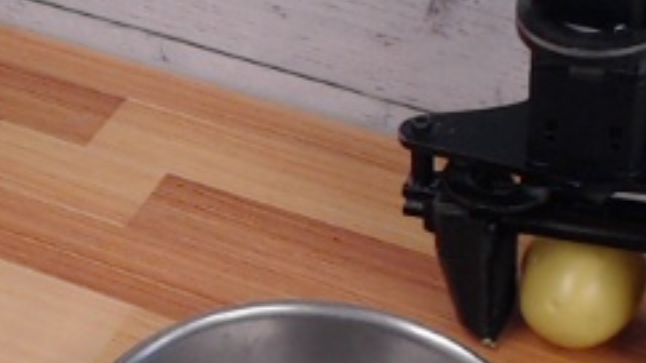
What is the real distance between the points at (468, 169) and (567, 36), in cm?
6.4
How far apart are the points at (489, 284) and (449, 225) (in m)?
0.025
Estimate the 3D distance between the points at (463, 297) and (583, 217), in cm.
4.4
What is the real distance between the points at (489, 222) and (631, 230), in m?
0.037
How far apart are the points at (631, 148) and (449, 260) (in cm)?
6.5
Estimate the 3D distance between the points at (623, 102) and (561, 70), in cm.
1.7
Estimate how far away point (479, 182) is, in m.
0.447
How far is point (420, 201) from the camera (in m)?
0.461
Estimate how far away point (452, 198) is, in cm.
44.8
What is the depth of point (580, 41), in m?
0.391
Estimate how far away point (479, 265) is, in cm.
45.6
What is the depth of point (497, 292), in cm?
47.7
